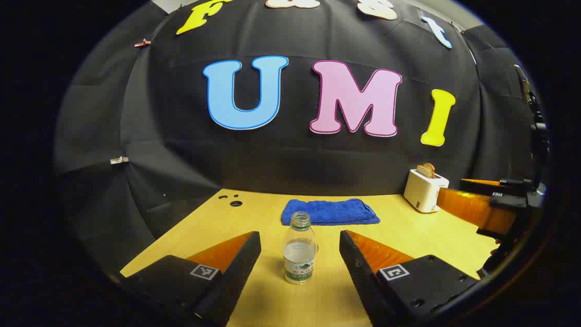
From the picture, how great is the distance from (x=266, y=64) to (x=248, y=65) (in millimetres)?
67

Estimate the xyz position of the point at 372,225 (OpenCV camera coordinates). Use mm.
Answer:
(278, 245, 483)

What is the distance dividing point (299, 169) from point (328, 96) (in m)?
0.328

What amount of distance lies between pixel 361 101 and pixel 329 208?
45.2 cm

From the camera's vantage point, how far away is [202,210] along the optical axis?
55.8 centimetres

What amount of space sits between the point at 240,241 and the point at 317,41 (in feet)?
2.203

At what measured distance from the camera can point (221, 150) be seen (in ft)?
2.024

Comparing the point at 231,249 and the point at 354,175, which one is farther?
the point at 354,175

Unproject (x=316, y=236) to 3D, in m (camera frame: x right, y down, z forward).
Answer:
(0.074, 0.250, 0.448)

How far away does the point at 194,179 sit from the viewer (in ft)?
2.173

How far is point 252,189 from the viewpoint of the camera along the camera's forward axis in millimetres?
684

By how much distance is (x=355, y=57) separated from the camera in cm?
45.6

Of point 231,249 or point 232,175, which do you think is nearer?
point 231,249

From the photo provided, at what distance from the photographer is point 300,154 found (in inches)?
24.04

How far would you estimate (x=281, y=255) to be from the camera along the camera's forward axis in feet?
1.233

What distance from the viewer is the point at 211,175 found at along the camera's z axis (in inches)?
26.01

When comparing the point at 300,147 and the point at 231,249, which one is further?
the point at 300,147

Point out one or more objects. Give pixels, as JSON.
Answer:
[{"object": "table", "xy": [254, 299]}]
